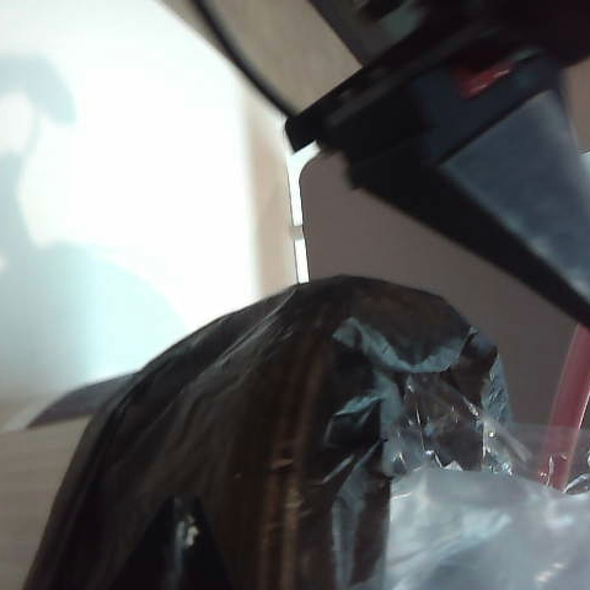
[request] need to line the fingers up with the point at x=287, y=441, which way, left or right?
[reply] right
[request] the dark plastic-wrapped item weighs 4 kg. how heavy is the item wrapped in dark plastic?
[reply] it weighs 4 kg.
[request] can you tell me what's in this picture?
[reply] a close-up of something wrapped in shiny dark plastic next to some clear plastic, with a black gripper part at the upper right and a very bright area on the left.
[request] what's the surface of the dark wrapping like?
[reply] shiny and wrinkled
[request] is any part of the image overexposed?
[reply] yes, the upper left
